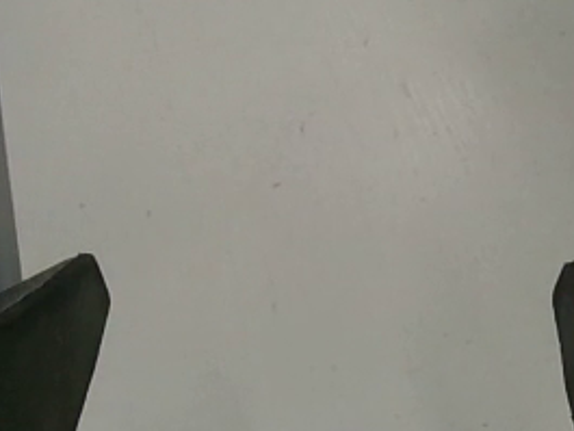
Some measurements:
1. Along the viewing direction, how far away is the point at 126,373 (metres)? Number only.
0.393
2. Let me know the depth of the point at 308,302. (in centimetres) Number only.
38.3
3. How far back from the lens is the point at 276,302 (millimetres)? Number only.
387
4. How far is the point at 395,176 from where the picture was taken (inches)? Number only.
15.6
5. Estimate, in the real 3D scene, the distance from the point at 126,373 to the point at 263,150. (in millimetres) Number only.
124
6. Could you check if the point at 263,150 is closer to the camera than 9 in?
nope
